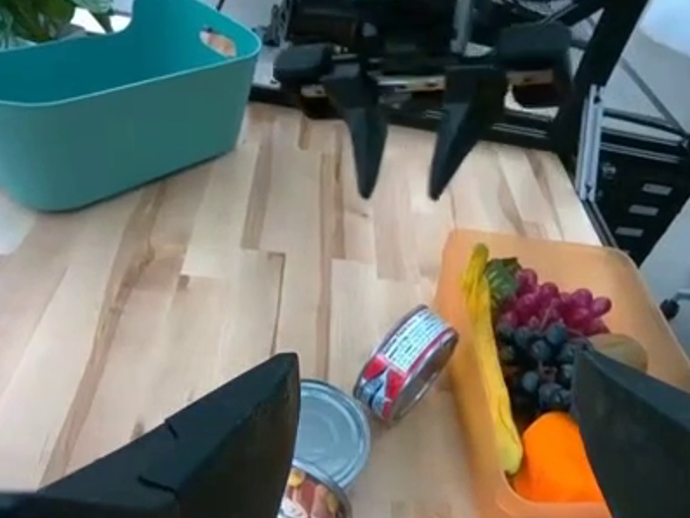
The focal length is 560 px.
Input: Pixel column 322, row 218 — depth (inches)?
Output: About 23.3 in.
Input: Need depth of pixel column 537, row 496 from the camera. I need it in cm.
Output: Its depth is about 35.7 cm.
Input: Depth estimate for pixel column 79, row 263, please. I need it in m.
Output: Roughly 0.487 m from the viewpoint.
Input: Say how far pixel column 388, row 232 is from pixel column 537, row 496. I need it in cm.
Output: Approximately 31.0 cm.
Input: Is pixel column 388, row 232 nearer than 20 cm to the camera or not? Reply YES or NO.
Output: NO
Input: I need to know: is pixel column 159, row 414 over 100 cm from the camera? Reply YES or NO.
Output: NO
